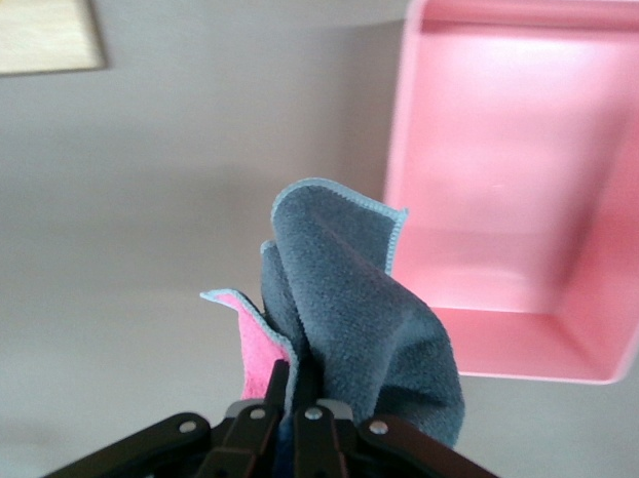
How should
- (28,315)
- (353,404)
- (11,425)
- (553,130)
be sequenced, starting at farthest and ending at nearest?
(11,425) > (28,315) > (553,130) > (353,404)

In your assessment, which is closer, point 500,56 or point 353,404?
point 353,404

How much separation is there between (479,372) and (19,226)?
0.528m

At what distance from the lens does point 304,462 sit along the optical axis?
0.090 meters

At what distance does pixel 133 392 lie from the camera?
56.2cm

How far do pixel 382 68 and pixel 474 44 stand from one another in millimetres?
83

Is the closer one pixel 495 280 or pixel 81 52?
pixel 81 52

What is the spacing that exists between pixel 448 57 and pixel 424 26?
0.115 feet

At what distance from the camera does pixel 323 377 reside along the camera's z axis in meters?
0.139

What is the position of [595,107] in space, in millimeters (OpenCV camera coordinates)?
(259, -124, 367)

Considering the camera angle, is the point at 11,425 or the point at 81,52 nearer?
the point at 81,52

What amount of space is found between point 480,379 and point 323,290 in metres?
0.449

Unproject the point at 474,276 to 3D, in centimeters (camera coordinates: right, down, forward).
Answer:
(17.7, 4.3, 45.2)

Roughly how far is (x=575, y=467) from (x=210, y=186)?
648 mm

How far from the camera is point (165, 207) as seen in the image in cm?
43.8

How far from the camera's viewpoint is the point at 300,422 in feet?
0.372

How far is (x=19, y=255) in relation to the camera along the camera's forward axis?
47.4 cm

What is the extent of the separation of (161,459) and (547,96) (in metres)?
0.413

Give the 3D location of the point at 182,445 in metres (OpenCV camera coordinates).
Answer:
(-0.035, 0.054, 0.102)

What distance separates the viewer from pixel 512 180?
0.401 meters

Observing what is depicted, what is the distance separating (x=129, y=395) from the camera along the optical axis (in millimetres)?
564

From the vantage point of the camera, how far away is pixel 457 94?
0.370 m

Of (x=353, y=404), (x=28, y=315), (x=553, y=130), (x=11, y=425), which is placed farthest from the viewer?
(x=11, y=425)
